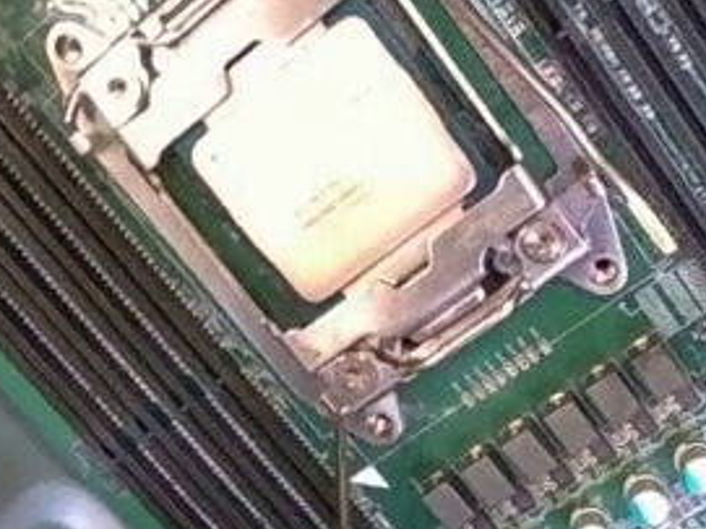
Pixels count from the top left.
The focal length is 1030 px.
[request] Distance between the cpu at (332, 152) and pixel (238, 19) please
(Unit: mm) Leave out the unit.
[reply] 28
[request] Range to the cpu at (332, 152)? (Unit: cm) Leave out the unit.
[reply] 19.5
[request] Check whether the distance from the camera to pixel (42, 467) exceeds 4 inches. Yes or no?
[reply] yes
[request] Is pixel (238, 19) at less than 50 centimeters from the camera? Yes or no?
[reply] yes
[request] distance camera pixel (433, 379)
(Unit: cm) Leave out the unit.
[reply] 21.1
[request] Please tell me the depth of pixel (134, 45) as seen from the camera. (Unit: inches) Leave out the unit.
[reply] 7.9
